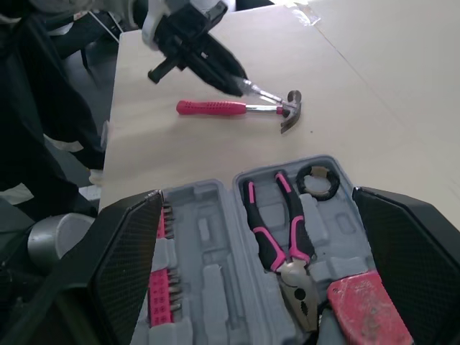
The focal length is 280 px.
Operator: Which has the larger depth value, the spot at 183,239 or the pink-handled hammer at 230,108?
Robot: the pink-handled hammer at 230,108
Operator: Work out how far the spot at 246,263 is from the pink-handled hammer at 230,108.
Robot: 227 mm
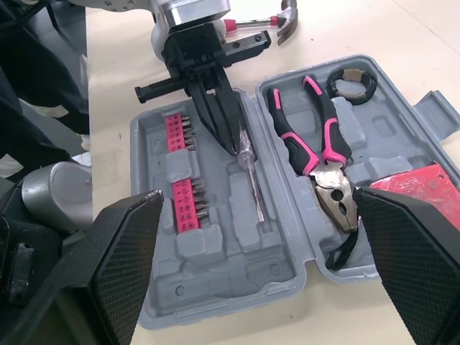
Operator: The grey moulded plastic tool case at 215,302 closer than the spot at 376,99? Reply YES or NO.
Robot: YES
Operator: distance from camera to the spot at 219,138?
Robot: 238 mm
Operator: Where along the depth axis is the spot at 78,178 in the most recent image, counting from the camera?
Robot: 373 mm
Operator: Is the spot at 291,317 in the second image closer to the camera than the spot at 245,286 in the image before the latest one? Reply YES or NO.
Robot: YES
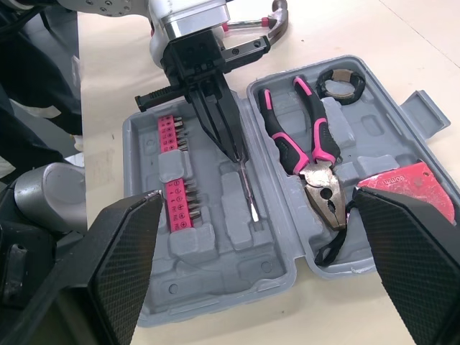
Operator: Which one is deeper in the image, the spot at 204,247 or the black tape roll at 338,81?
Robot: the black tape roll at 338,81
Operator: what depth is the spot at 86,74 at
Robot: 372 mm
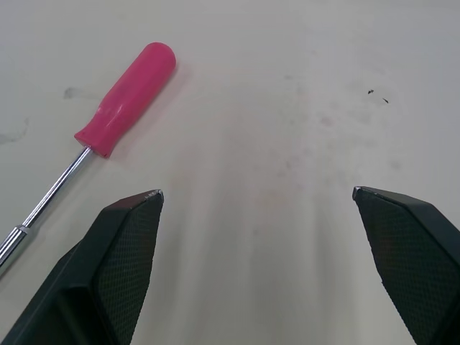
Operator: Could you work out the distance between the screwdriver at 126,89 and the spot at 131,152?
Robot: 39 mm
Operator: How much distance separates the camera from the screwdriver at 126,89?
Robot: 173 mm
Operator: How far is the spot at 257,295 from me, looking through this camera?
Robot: 136 mm
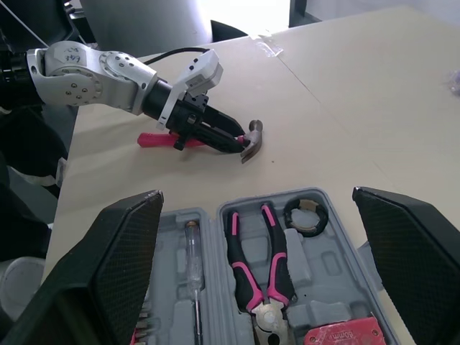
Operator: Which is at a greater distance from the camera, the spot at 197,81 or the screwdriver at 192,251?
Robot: the spot at 197,81
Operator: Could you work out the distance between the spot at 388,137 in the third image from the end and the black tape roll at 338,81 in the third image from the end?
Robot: 84 mm
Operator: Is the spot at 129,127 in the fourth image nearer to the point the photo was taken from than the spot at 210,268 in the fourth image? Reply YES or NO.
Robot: NO
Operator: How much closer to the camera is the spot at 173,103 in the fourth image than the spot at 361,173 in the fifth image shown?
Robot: 165 mm
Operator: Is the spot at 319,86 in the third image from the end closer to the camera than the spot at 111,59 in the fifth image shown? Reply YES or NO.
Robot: YES
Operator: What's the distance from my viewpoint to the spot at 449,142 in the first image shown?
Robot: 351 mm
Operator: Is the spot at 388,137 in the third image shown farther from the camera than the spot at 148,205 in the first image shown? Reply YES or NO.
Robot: YES
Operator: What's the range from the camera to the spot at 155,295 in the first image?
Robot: 243 mm
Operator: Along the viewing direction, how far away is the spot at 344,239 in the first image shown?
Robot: 265 mm
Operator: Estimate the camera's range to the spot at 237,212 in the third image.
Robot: 223 mm
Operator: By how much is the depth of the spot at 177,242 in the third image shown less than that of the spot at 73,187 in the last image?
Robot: 151 mm
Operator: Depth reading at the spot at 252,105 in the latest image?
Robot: 474 mm
